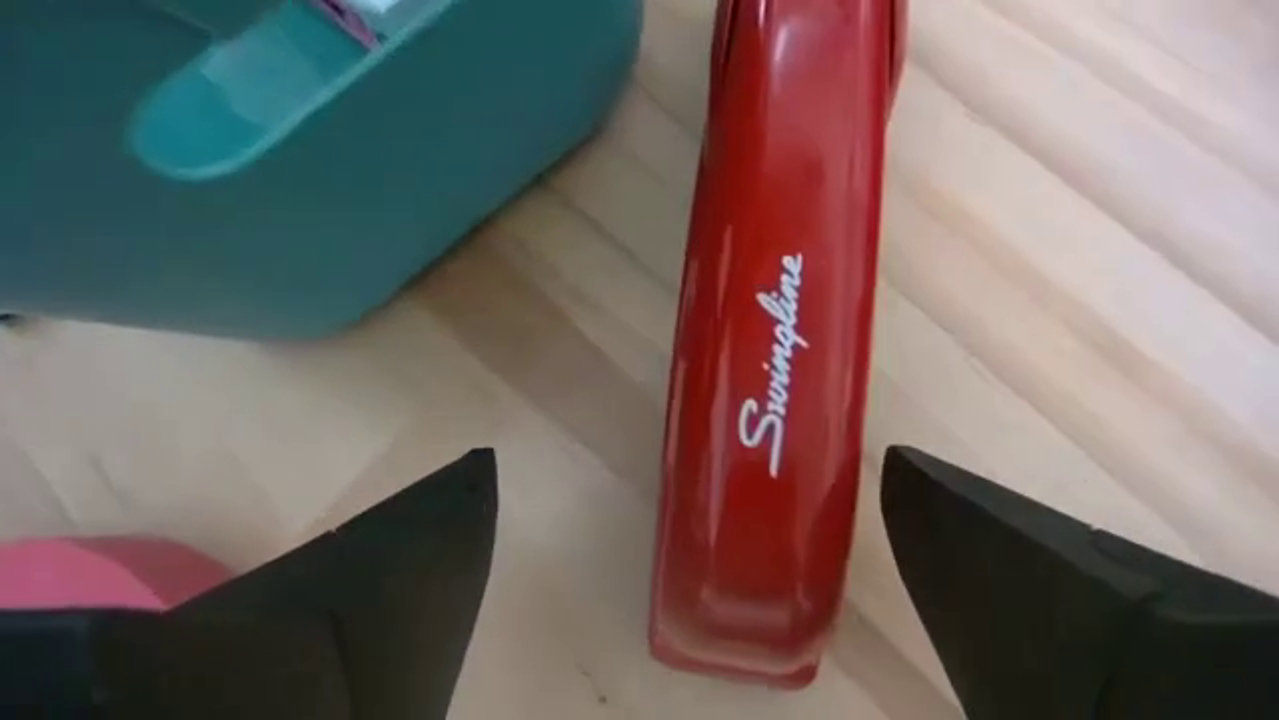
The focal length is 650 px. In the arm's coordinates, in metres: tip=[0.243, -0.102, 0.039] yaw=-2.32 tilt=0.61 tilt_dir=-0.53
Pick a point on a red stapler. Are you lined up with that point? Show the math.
Red stapler: at (762, 463)
Where the gripper would land if lowered vertically: (697, 475)
Error right in the picture ≈ 0.010 m
Error up in the picture ≈ 0.001 m
Picture right, in the arm's axes = (cos(yaw), sin(yaw)) = (cos(-2.32), sin(-2.32)) = (-0.681, -0.732)
Picture up, in the arm's axes = (-sin(yaw), cos(yaw)) = (0.732, -0.681)
Move = error right · picture right + error up · picture up = 0.010 · (-0.681, -0.732) + 0.001 · (0.732, -0.681) = (-0.006, -0.008) m
Target = tip + move = (0.243, -0.102) + (-0.006, -0.008) = (0.237, -0.110) m
Length of the move = √((-0.006)² + (-0.008)²) = 0.010 m
Lined up (within 0.02 m)? 0.010 < 0.02, so yes
